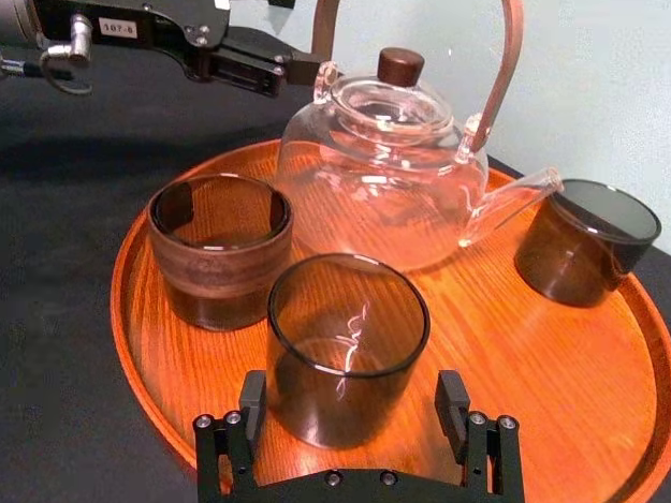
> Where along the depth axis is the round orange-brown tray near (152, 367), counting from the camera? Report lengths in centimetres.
Close to 20.3 centimeters.
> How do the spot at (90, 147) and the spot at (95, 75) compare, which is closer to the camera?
It looks like the spot at (90, 147) is nearer.
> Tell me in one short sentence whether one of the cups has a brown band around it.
Yes, one of the cups has a brown band around it.
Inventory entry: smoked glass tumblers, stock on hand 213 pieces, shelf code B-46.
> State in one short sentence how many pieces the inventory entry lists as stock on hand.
The entry lists 213 pieces in stock.
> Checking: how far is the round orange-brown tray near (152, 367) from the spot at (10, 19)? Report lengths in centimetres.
Best guess: 18.7 centimeters.
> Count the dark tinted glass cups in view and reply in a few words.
Three cups
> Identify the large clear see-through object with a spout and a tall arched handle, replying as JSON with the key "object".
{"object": "glass teapot"}
